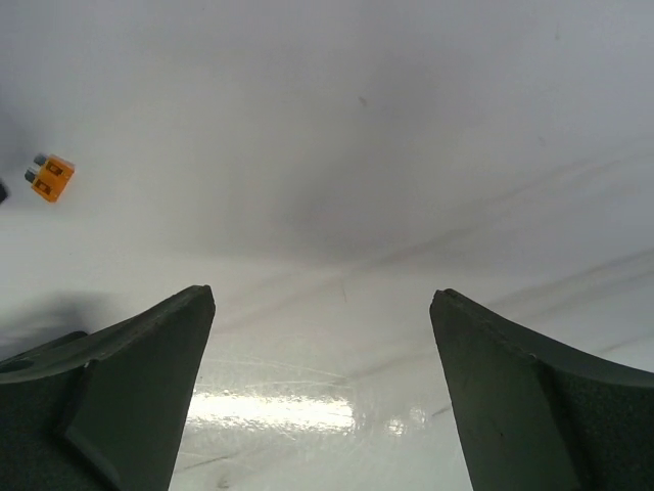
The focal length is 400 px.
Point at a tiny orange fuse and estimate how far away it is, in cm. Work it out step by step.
Position in the image: (48, 179)
Edges: (38, 193), (58, 157)
Size in pixels = √((58 − 38)² + (193 − 157)²) = 41 px
True size ≈ 2.0 cm
Depth = focal length × true size ÷ size in pixels = 400 × 2.0 ÷ 41 = 19.5 cm
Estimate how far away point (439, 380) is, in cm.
20.5
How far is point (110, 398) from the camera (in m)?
0.081
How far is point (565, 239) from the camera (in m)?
0.199
